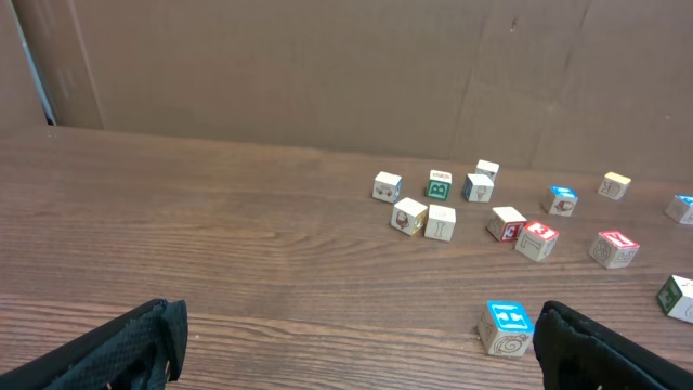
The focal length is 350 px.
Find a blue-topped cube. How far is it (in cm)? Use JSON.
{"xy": [506, 326], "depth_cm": 27.6}
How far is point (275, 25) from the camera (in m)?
0.551
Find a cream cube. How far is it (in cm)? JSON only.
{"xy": [407, 220], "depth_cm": 41.7}
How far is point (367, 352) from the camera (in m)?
0.277
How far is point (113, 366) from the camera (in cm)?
6.9
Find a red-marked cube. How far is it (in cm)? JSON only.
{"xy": [537, 238], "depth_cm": 39.0}
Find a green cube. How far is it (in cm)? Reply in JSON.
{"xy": [441, 178], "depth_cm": 49.7}
